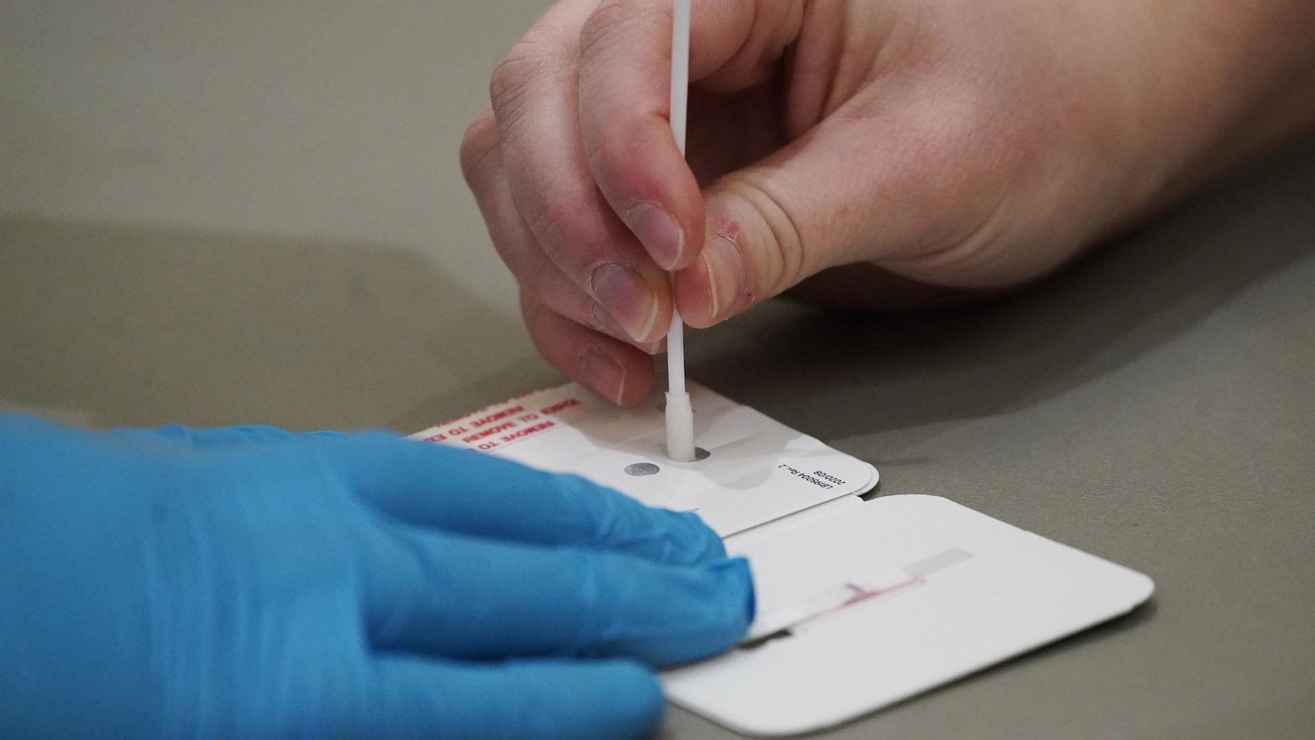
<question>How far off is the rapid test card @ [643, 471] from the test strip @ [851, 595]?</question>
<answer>62 mm.</answer>
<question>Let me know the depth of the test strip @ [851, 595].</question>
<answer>274 mm.</answer>
